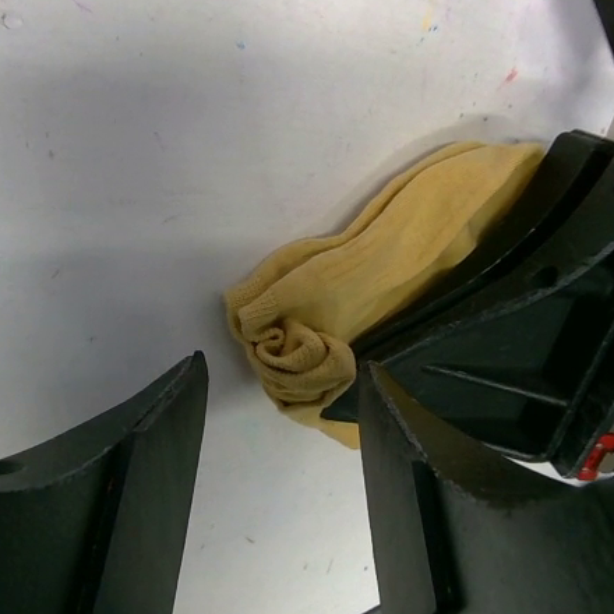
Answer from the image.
### gripper to the sock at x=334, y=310: go left or go right? Tell me briefly.
Right, I think.

### After a 0.014 meters push forward along its pointing axis, is the end effector still shy of the sock? Return a boolean.
True

